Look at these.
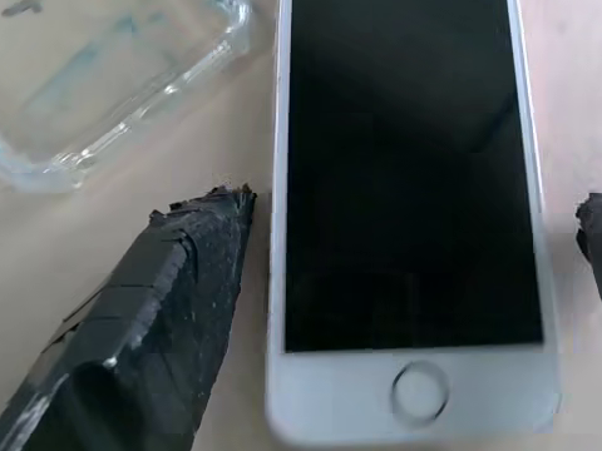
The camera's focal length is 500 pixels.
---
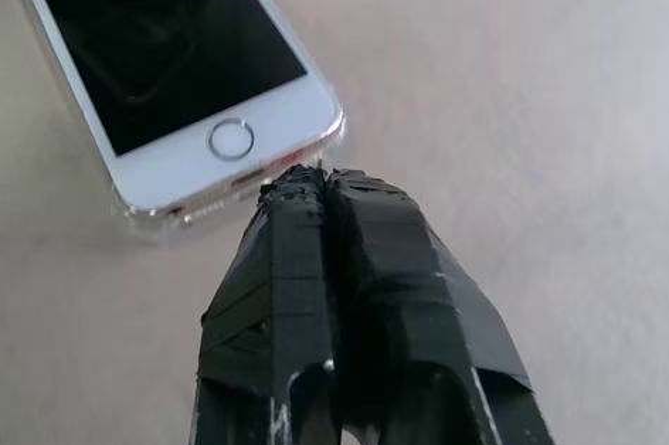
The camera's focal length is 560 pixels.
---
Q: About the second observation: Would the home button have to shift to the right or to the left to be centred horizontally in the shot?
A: Right
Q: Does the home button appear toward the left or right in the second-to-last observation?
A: Right
